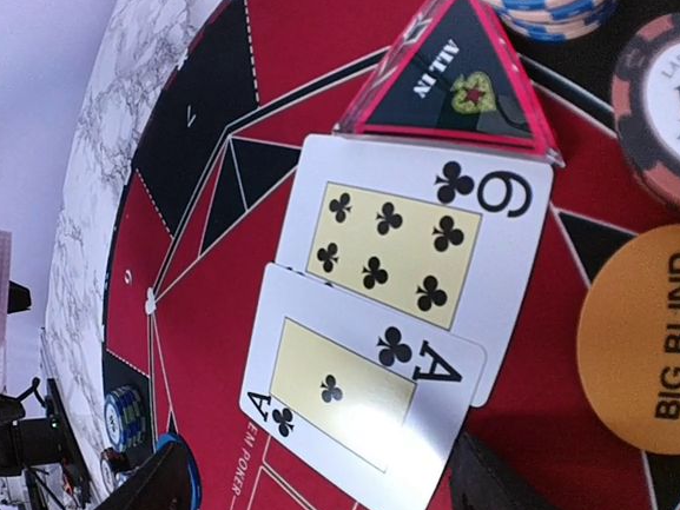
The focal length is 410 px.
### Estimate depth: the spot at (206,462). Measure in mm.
I'd say 173 millimeters.

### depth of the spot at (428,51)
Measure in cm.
Roughly 10.7 centimeters from the viewpoint.

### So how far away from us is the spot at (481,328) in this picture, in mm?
Roughly 97 millimeters from the viewpoint.

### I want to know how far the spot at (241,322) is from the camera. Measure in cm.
16.1 centimeters, roughly.

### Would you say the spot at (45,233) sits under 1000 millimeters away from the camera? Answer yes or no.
yes

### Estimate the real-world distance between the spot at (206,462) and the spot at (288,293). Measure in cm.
Close to 10.2 centimeters.

